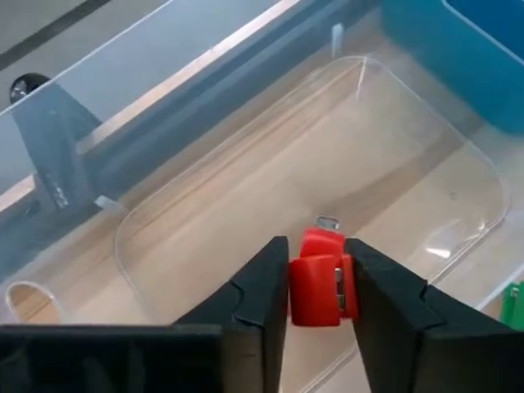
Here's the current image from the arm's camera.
**Question:** How long is a straight line from the fingertips to the small red stapler @ (318, 288)? A rough figure will do.
**Answer:** 2 cm

